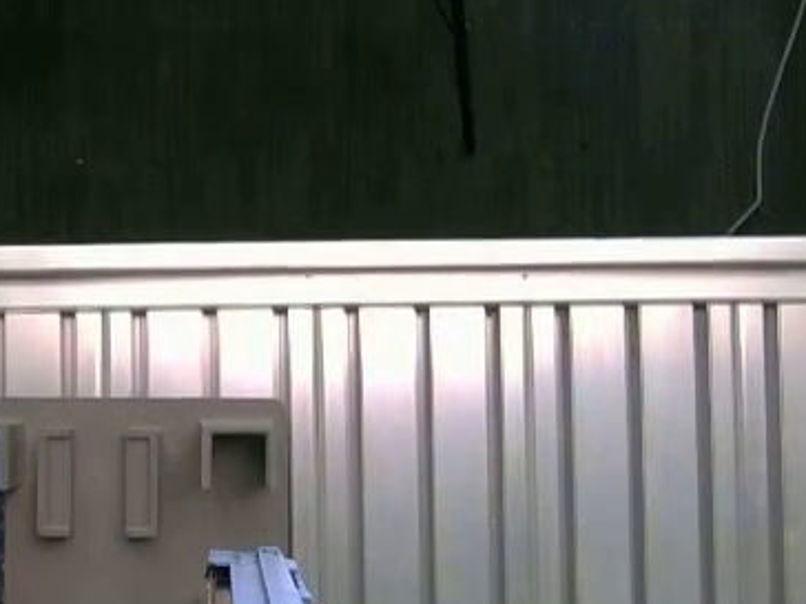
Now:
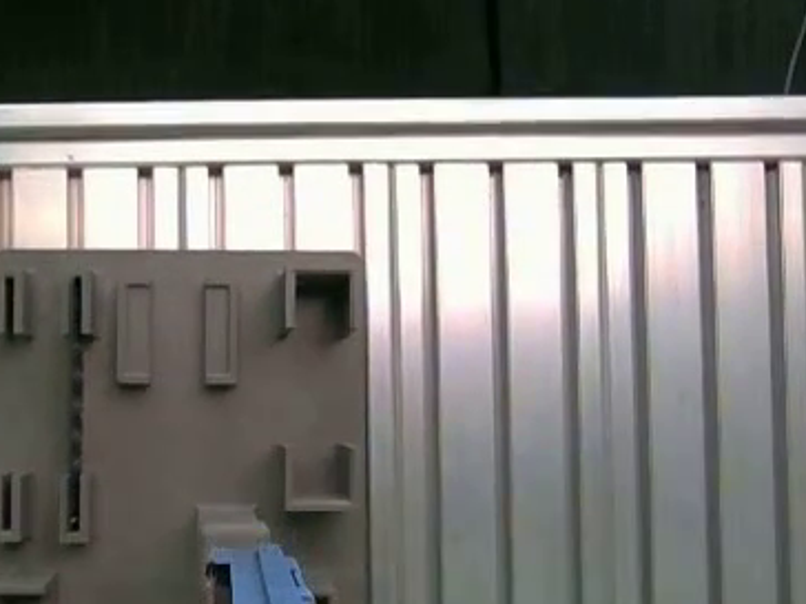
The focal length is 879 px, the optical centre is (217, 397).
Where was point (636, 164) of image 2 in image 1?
[564, 307]
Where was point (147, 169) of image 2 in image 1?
[70, 312]
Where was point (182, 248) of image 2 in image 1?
[104, 396]
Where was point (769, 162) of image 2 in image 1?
[697, 304]
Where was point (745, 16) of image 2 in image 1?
[718, 69]
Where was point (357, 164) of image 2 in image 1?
[282, 308]
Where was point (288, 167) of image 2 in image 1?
[212, 311]
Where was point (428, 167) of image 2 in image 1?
[353, 309]
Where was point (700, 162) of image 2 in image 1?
[628, 305]
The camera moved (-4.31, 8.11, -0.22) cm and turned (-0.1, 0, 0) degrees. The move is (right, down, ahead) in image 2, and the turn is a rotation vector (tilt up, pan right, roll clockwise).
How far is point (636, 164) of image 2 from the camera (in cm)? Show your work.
Same point in image 1: (564, 307)
Lens distortion: small
Corrected for the turn = (564, 307) rotated by (0.1, 0, 0) degrees = (564, 305)
Parallax in y = 305 - 164 = 141 px
Pixels from centre = 305 - 397 = -92 px
Depth = (focal length * move down - pixels from centre * move ahead) / parallax = (879 * 8.11 - (-92) * (-0.22)) / 141 = (7128.69 - 20.24) / 141 = 7108.45 / 141 = 50.4 cm
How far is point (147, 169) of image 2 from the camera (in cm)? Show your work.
Same point in image 1: (70, 312)
Lens distortion: small
Corrected for the turn = (70, 312) rotated by (0.1, 0, 0) degrees = (70, 310)
Parallax in y = 310 - 169 = 141 px
Pixels from centre = 310 - 397 = -87 px
Depth = (focal length * move down - pixels from centre * move ahead) / parallax = (879 * 8.11 - (-87) * (-0.22)) / 141 = (7128.69 - 19.14) / 141 = 7109.55 / 141 = 50.4 cm
